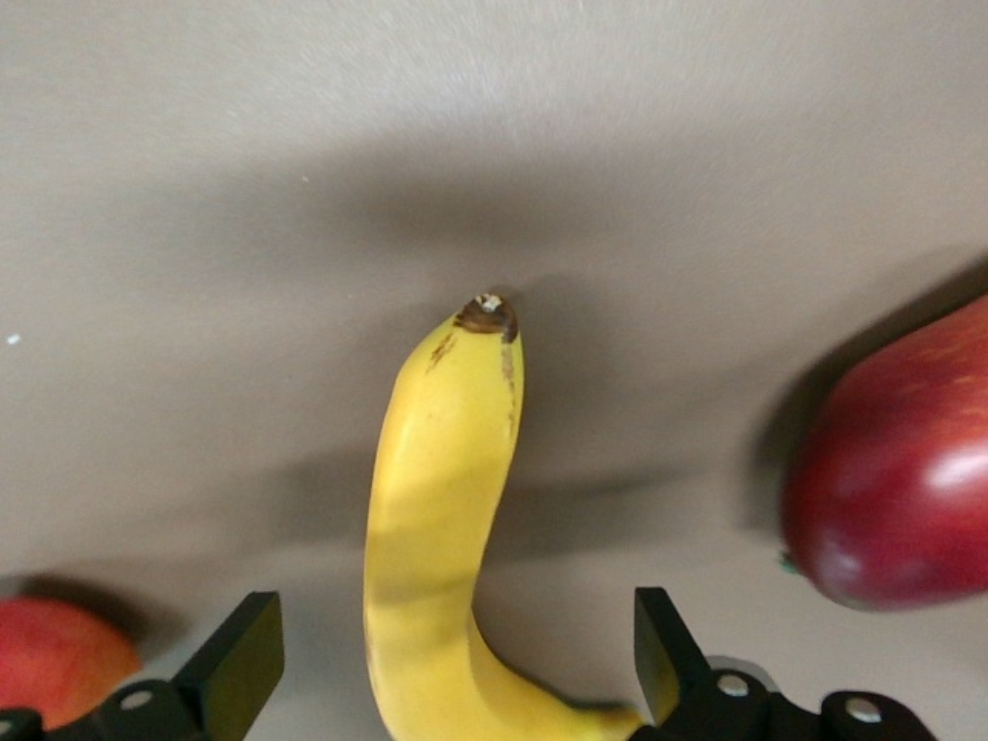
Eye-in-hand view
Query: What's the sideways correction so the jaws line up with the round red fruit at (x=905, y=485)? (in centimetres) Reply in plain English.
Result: About 10.7 centimetres to the right.
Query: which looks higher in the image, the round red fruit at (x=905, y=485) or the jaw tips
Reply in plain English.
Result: In the image, the round red fruit at (x=905, y=485) appears higher than the jaw tips.
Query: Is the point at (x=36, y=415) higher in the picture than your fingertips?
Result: Yes.
